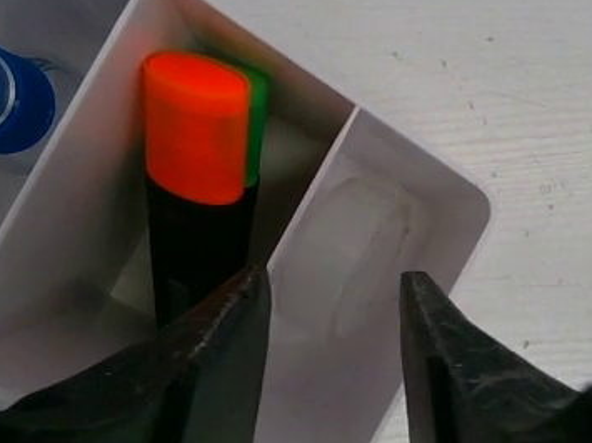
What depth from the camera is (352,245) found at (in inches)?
9.69

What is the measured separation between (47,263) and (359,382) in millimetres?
111

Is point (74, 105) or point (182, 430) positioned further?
point (74, 105)

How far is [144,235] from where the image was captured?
236 mm

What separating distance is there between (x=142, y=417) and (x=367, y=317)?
18.1 cm

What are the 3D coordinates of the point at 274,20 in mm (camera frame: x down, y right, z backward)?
(-76, -8, -247)

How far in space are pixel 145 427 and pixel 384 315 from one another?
6.99 inches

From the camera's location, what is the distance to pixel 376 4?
0.245m

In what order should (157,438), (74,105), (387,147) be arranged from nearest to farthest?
(157,438)
(74,105)
(387,147)

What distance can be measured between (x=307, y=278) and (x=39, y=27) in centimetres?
12.4

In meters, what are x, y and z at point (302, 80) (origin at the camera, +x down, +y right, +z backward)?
(-0.034, 0.002, -0.157)

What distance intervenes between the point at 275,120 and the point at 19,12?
9.3 centimetres

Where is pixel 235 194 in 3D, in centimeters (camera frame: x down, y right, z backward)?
(-0.7, -1.5, -17.0)

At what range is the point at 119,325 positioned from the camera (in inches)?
8.90

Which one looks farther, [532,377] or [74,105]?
[74,105]

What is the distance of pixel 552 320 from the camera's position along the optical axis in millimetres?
245

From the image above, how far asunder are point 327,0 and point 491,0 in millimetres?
63

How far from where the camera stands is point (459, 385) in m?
0.081

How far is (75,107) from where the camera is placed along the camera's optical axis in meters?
0.136

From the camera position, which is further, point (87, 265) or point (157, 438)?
point (87, 265)

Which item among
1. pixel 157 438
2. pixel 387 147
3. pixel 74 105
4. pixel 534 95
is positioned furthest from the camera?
pixel 534 95

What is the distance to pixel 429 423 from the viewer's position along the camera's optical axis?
0.282 feet

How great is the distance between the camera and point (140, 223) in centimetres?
21.9
